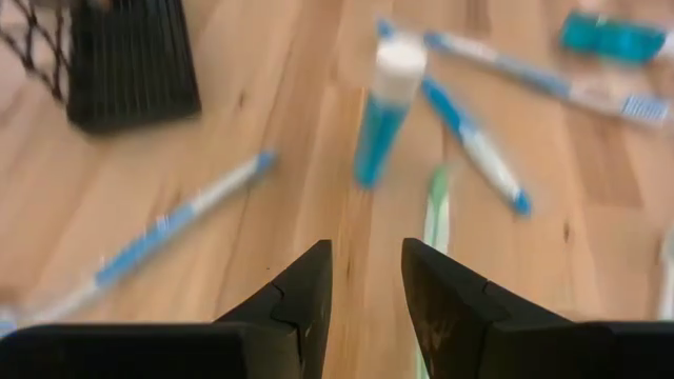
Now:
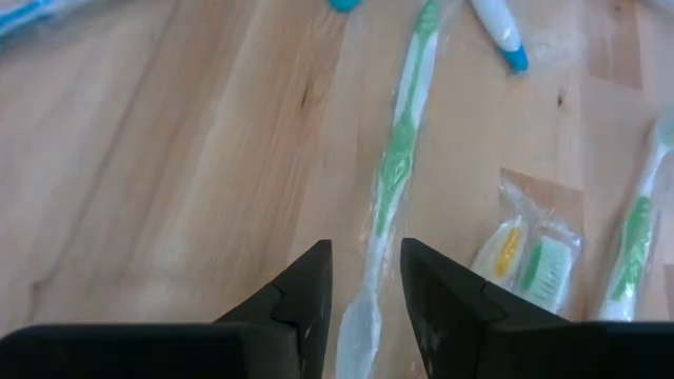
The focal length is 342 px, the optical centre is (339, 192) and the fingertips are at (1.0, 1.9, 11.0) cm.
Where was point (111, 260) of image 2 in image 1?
out of view
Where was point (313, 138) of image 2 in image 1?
[359, 307]
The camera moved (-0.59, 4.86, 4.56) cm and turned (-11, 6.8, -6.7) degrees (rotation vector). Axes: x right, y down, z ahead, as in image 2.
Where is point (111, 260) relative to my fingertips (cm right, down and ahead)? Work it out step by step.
Same point in image 1: out of view, so can't triangulate
Depth ≈ 11.8 cm
Right of the camera = (x − centre x) × depth / focal length = (111 − 339) × 11.8 / 342 = -7.9 cm
Down from the camera = (y − centre y) × depth / focal length = (260 − 192) × 11.8 / 342 = 2.3 cm
From the fingertips = (right, down, depth) − fingertips = (-7.9, 2.3, 11.8) − (1.0, 1.9, 11.0) = (-8.9, 0.4, 0.8) cm
Would the fingertips close on that exact spot? no
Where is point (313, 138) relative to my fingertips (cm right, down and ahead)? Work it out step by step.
Same point in image 1: (359, 307)
Lens distortion: small
With the camera's turn undone = (359, 307) rotated by (11, -6.8, 6.7) degrees = (309, 237)
Disparity in y = 237 − 138 = 99 px
Pixels from centre = 237 − 192 = 45 px
Depth = (focal length × move down − pixels from centre × move ahead) / disparity = (342 × 4.86 − 45 × 4.56) / 99 = (1662.12 − 205.2) / 99 = 1456.92 / 99 = 14.7 cm
Right of the camera = (x − centre x) × depth / focal length = (313 − 339) × 14.7 / 342 = -1.1 cm
Down from the camera = (y − centre y) × depth / focal length = (138 − 192) × 14.7 / 342 = -2.3 cm
From the fingertips = (right, down, depth) − fingertips = (-1.1, -2.3, 14.7) − (1.0, 1.9, 11.0) = (-2.1, -4.2, 3.7) cm
Would the fingertips close on that exact spot? no
